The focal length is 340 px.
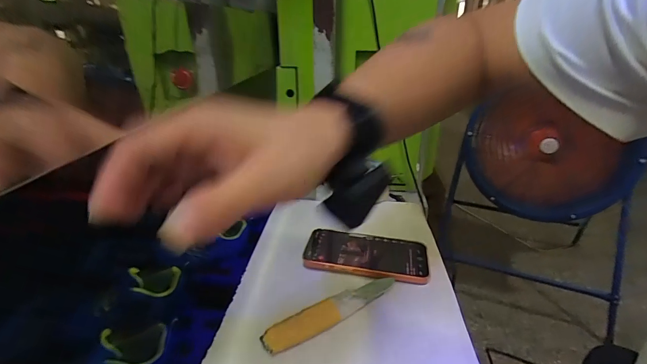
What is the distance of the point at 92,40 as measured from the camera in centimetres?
58.5

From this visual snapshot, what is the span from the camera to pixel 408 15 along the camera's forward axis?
447 mm

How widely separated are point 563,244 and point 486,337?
73.7 cm

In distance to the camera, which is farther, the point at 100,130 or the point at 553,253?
the point at 553,253

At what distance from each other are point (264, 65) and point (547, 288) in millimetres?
1376

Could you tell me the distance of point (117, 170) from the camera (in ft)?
0.606

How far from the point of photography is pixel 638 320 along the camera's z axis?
1305 mm

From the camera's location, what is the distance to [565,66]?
0.253m

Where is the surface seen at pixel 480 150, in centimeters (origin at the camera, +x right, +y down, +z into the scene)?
(60.7, -12.3, 128.0)

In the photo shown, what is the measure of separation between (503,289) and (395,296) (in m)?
1.172

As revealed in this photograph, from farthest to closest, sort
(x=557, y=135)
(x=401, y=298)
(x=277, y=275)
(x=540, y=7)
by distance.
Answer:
(x=557, y=135), (x=277, y=275), (x=401, y=298), (x=540, y=7)

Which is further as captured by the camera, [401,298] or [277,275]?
[277,275]

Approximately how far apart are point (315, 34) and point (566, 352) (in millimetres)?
1286

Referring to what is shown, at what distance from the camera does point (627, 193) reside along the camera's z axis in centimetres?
103.6

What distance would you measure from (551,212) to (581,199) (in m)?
0.098

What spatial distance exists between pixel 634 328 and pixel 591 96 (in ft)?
5.253

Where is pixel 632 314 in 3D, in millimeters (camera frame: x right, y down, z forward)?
(1247, 534, 1322)

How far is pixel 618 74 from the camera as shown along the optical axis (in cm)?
24.4

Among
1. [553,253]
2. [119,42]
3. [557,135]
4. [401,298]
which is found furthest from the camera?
[553,253]

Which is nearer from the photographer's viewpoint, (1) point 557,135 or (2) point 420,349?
(2) point 420,349

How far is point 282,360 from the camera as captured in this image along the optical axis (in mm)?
320

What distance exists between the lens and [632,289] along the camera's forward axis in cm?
137.1

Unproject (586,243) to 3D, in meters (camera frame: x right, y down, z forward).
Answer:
(1.222, 0.284, 1.527)
